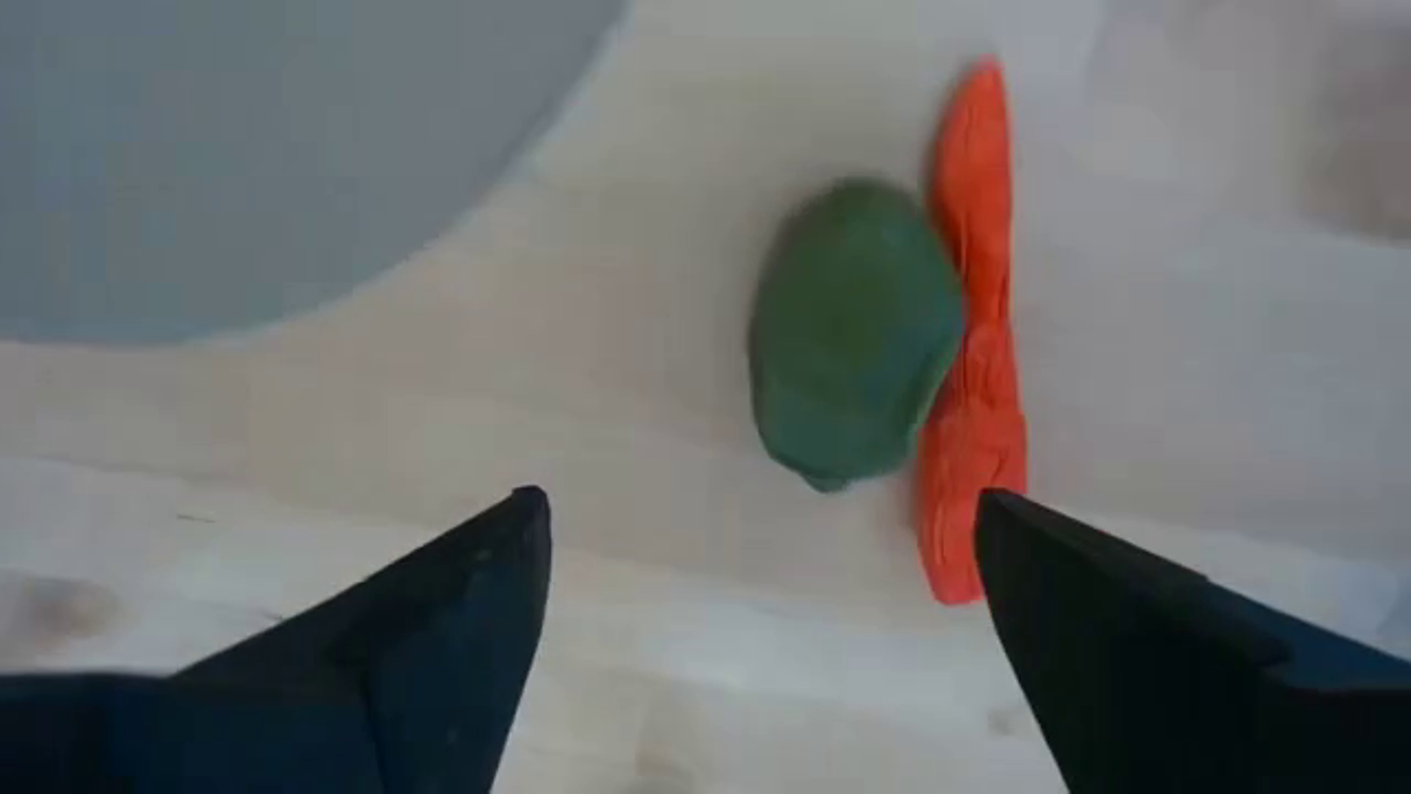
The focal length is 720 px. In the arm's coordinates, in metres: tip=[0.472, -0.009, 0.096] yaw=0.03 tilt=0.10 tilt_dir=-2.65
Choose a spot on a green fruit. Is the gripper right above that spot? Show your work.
Green fruit: at (860, 307)
Where the gripper would land: (774, 387)
Offset right in the picture ≈ 0.018 m
Offset up in the picture ≈ 0.018 m
Picture right, in the arm's axes = (cos(yaw), sin(yaw)) = (cos(0.03), sin(0.03)) = (1.000, 0.030)
Picture up, in the arm's axes = (-sin(yaw), cos(yaw)) = (-0.030, 1.000)
Move = offset right × picture right + offset up × picture up = 0.018 × (1.000, 0.030) + 0.018 × (-0.030, 1.000) = (0.017, 0.019) m
New position = tip + move = (0.472, -0.009) + (0.017, 0.019) = (0.489, 0.010) m
Distance to move = √(0.017² + 0.019²) = 0.025 m
Lined up (within 0.02 m)? 0.025 ≥ 0.02, so no
